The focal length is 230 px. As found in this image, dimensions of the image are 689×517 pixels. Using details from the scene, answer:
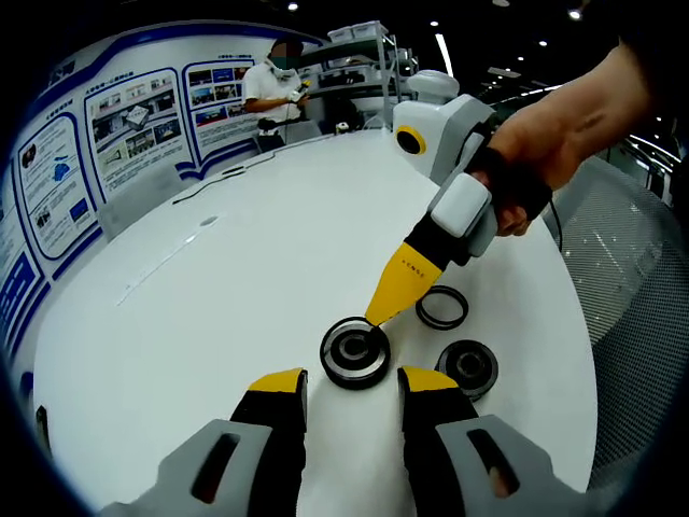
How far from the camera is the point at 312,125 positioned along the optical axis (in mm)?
1455

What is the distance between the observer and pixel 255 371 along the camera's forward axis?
0.148 metres

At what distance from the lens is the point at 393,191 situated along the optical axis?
396 mm

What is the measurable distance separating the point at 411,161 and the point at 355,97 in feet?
9.563

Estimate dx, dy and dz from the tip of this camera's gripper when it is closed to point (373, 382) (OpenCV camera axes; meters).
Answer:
(0.012, 0.018, 0.017)

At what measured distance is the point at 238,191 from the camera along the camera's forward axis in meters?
0.535

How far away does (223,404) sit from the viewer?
0.124 m

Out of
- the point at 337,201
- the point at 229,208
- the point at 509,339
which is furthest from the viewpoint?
the point at 229,208

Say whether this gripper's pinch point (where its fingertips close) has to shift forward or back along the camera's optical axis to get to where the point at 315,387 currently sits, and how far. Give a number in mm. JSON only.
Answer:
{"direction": "forward", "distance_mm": 21}

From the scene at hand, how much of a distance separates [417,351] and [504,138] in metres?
0.160

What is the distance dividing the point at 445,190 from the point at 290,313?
0.155 metres

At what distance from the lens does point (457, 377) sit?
11.1 cm

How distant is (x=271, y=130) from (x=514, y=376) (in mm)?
1587

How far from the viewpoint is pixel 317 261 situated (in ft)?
0.816

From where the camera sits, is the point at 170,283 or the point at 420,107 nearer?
the point at 420,107

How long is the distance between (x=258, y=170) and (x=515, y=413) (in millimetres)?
855

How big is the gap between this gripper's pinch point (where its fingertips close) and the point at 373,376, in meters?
0.018

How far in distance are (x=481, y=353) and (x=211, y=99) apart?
103.30 inches

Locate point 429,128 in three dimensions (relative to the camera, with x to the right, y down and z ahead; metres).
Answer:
(0.054, -0.092, 0.129)

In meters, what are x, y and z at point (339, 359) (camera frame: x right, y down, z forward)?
(-0.006, 0.059, 0.133)

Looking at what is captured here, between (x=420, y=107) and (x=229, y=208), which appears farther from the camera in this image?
(x=229, y=208)

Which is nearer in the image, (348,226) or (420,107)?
(420,107)

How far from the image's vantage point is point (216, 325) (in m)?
0.184

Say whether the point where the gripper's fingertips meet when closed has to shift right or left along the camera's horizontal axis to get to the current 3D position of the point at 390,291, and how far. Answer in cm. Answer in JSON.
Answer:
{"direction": "right", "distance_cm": 1.8}

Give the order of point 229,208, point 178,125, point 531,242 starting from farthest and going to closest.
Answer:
1. point 178,125
2. point 229,208
3. point 531,242

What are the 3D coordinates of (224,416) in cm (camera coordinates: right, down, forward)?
(-8.8, 10.7, 11.6)

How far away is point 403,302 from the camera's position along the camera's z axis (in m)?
0.116
